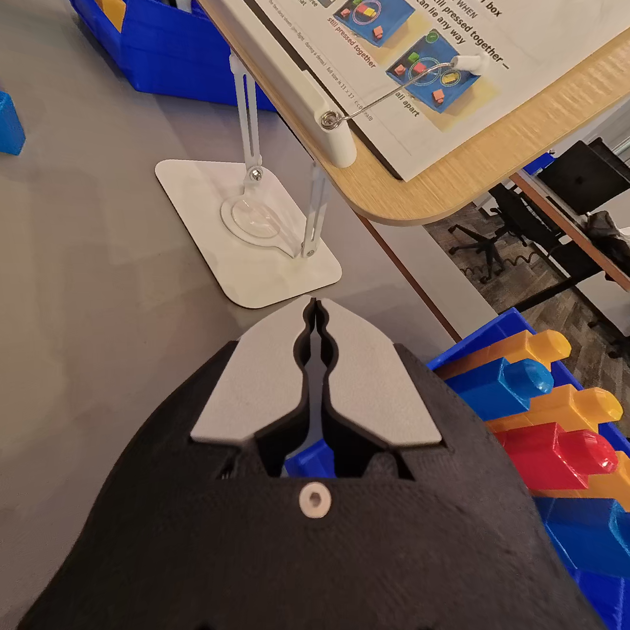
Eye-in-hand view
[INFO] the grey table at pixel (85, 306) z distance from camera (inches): 8.2
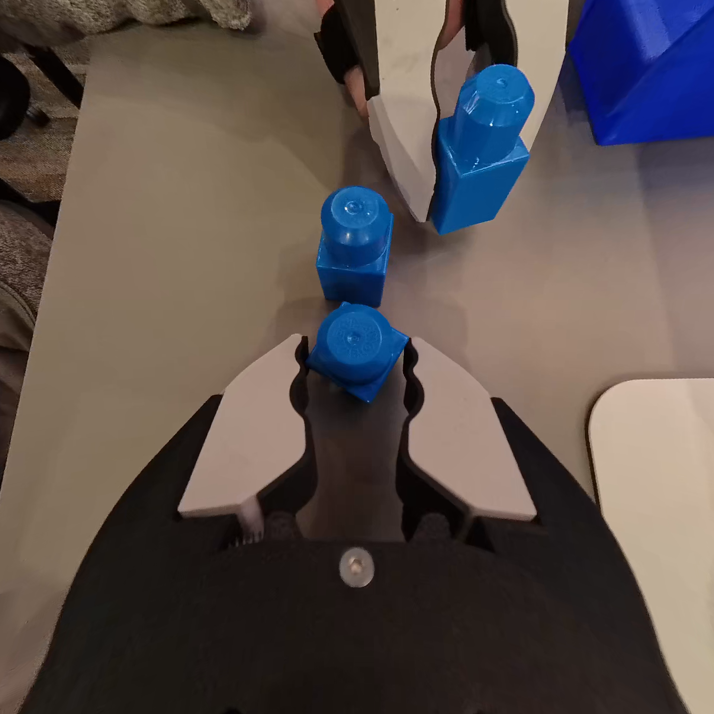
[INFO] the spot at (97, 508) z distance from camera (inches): 5.8
